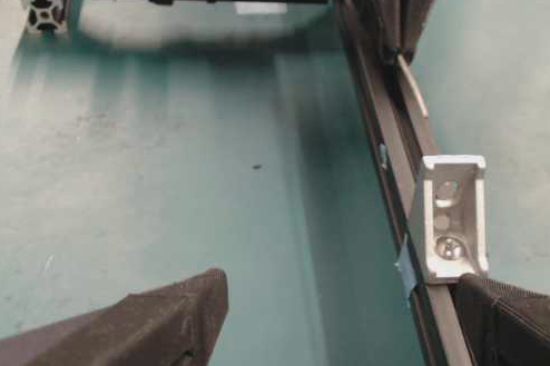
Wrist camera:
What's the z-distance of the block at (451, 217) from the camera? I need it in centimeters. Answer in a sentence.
The block at (451, 217) appears at a camera distance of 22.7cm.

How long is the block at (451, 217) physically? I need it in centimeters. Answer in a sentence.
Lengthwise, the block at (451, 217) comes in at around 3.8cm.

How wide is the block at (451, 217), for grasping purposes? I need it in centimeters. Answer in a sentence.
The span of the block at (451, 217) from edge to edge is 2.4cm.

